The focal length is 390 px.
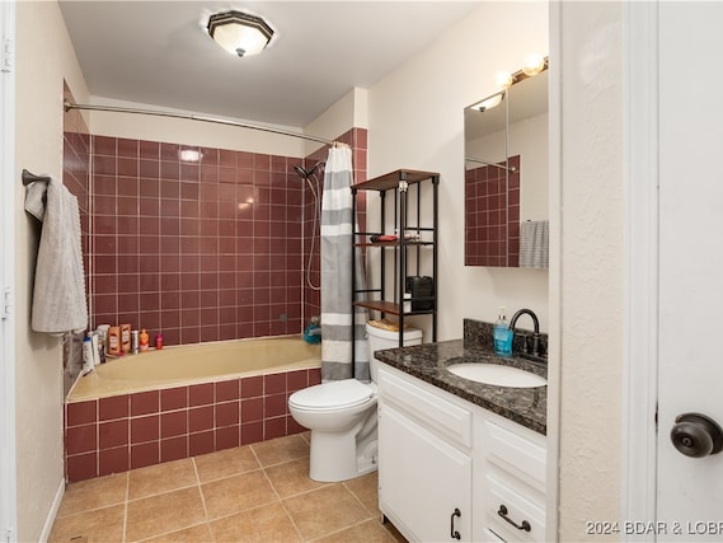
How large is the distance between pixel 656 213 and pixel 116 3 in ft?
8.05

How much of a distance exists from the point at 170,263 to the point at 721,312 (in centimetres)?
350

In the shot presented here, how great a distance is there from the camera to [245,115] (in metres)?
3.43

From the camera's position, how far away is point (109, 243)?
3095 millimetres

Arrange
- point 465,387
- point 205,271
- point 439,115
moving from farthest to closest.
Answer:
1. point 205,271
2. point 439,115
3. point 465,387

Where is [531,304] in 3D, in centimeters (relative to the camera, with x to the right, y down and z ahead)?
(76, 15, 173)

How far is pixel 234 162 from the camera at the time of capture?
3.51 meters

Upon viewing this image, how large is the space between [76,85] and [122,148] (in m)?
0.67

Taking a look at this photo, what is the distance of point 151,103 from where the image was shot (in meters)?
3.18

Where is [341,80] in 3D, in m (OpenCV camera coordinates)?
(-0.14, -1.35, 2.76)

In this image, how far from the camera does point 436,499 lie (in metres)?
1.43

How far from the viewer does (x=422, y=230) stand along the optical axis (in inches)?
91.9

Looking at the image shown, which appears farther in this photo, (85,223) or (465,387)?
(85,223)

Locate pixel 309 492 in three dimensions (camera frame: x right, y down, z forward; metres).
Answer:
(-0.28, 1.18, 2.07)

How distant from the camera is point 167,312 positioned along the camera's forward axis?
331 cm

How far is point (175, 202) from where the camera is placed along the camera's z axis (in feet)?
10.9

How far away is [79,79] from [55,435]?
2.20m

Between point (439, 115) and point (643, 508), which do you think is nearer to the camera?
point (643, 508)

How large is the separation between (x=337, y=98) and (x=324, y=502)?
278cm

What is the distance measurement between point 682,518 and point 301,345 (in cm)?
318

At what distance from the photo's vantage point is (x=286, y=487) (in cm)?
212

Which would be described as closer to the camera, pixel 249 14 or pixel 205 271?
pixel 249 14

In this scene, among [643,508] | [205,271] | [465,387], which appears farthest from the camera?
[205,271]
